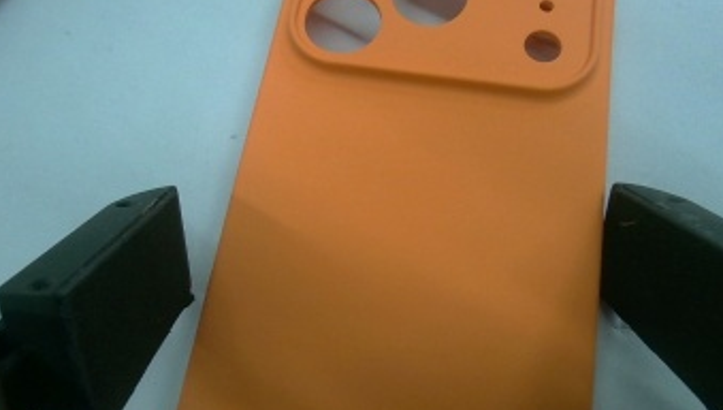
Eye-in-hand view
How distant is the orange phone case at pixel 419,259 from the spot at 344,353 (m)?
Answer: approximately 0.023 meters
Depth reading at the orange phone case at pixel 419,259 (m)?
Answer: approximately 0.091 meters
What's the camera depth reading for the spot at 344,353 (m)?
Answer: approximately 0.087 meters
